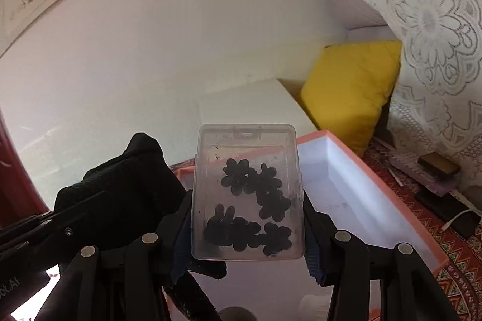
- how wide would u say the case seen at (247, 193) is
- about 5.5 centimetres
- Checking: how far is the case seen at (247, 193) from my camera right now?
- about 10.8 centimetres
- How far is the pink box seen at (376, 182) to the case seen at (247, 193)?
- about 27.5 centimetres
